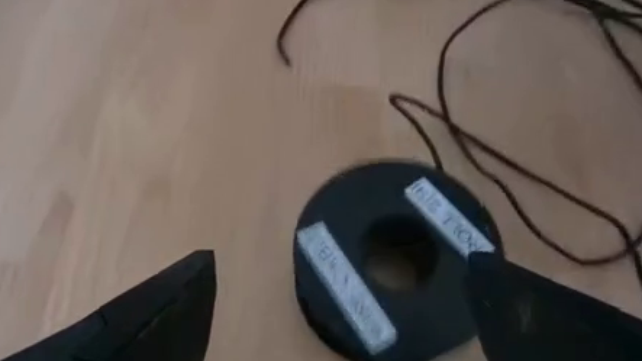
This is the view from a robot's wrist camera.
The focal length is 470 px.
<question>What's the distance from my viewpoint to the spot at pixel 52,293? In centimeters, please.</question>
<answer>Approx. 17.9 cm</answer>
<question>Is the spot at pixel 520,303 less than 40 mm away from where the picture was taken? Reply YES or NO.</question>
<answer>NO</answer>
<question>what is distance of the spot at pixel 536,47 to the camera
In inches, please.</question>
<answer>Approx. 9.6 in</answer>
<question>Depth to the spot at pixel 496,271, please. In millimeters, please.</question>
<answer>Approx. 94 mm</answer>
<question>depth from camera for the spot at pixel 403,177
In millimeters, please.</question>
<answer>Approx. 171 mm</answer>
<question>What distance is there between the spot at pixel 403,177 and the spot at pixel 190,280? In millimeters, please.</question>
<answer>Approx. 102 mm</answer>
